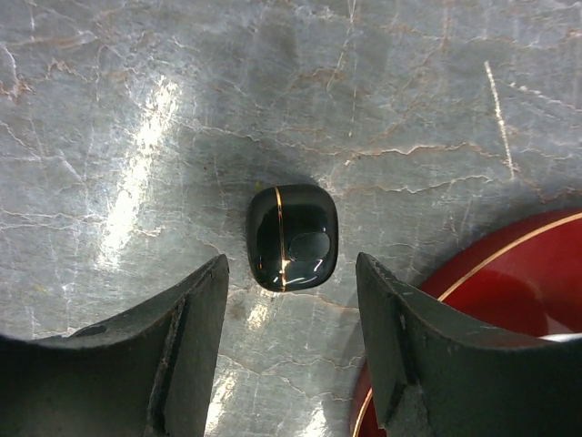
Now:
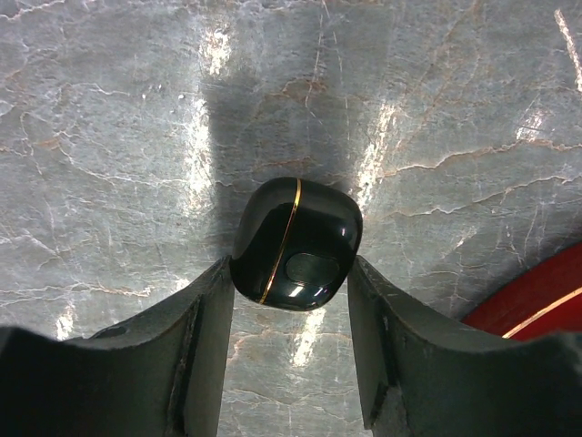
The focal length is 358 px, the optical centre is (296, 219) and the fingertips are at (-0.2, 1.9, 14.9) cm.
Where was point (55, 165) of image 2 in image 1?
[114, 95]
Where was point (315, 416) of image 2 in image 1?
[279, 389]
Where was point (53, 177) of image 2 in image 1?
[107, 105]
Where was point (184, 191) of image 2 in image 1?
[218, 139]
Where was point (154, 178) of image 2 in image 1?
[196, 123]
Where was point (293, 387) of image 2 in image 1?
[266, 352]
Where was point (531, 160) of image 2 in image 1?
[468, 161]
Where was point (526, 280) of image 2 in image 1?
[459, 258]
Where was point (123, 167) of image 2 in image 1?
[173, 108]
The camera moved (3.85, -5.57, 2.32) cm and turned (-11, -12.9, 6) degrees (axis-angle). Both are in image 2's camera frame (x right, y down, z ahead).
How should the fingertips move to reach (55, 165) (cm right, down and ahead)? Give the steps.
In image 1: (114, 95)
Lens distortion: small
Without the rotation = (114, 95) rotated by (11, 12.9, -6) degrees = (181, 43)
Parallax in x = 181 - 55 = 126 px
Pixels from centre = 181 - 296 = -115 px
Depth = (focal length * move right - pixels from centre * move ahead) / parallax = (358 * 3.85 - (-115) * 2.32) / 126 = (1378.3 - (-266.8)) / 126 = 1645.1 / 126 = 13.1 cm
Right of the camera = (x - centre x) * depth / focal length = (55 - 296) * 13.1 / 358 = -8.8 cm
Down from the camera = (y - centre y) * depth / focal length = (165 - 219) * 13.1 / 358 = -2.0 cm
Offset = (right, down, depth) - fingertips = (-8.8, -2.0, 13.1) - (-0.2, 1.9, 14.9) = (-8.6, -3.9, -1.8) cm
If I closed now, would that point be between the fingertips? no
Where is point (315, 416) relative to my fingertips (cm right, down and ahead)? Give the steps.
In image 1: (279, 389)
Lens distortion: small
Without the rotation = (279, 389) rotated by (11, 12.9, -6) degrees = (372, 310)
Parallax in y = 310 - 416 = -106 px
Pixels from centre = 310 - 219 = 91 px
Depth = (focal length * move down - pixels from centre * move ahead) / parallax = (358 * (-5.57) - 91 * 2.32) / (-106) = (-1994.06 - 211.12) / (-106) = -2205.18 / (-106) = 20.8 cm
Right of the camera ≈ 1.1 cm
Down from the camera ≈ 11.6 cm
Offset = (right, down, depth) - fingertips = (1.1, 11.6, 20.8) - (-0.2, 1.9, 14.9) = (1.3, 9.7, 5.9) cm
If I closed now, would that point be between the fingertips? no
